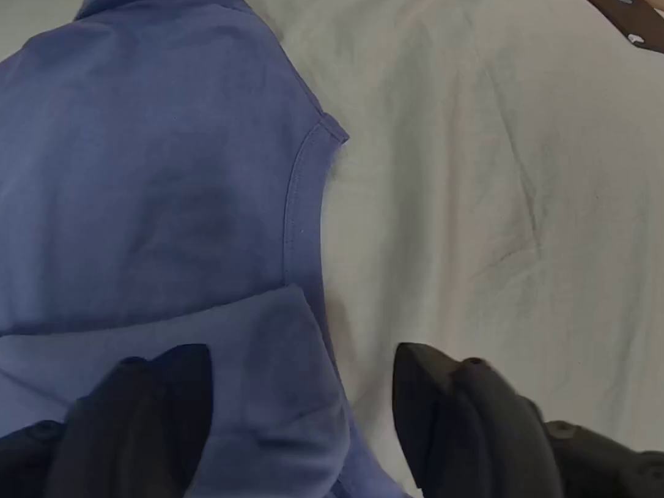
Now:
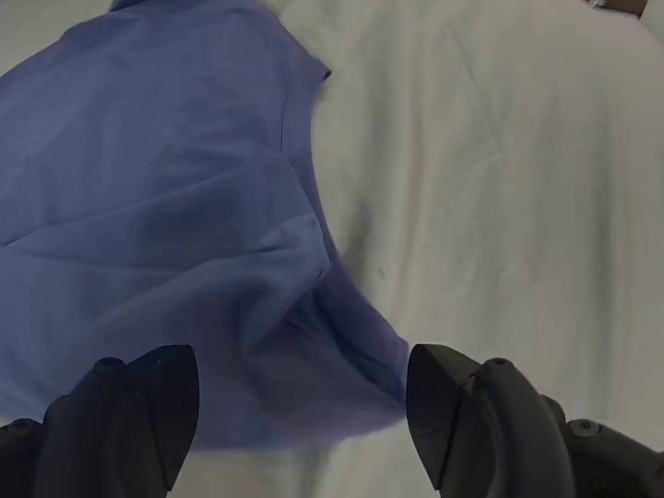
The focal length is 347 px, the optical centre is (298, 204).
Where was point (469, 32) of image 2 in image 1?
[510, 78]
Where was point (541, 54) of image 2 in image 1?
[585, 112]
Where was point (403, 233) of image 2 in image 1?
hidden
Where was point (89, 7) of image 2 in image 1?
[62, 2]
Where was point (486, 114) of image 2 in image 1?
[529, 204]
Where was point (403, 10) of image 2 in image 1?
[435, 41]
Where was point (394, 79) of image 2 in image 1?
[427, 149]
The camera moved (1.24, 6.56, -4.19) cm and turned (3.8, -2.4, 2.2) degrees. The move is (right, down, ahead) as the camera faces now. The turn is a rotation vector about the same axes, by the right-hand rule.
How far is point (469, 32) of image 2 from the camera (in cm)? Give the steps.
Match in image 1: (510, 78)
Lens distortion: too large to triangulate
Estimated depth ≈ 25.4 cm
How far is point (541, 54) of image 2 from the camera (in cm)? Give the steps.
Match in image 1: (585, 112)
Lens distortion: too large to triangulate
Estimated depth ≈ 23.6 cm
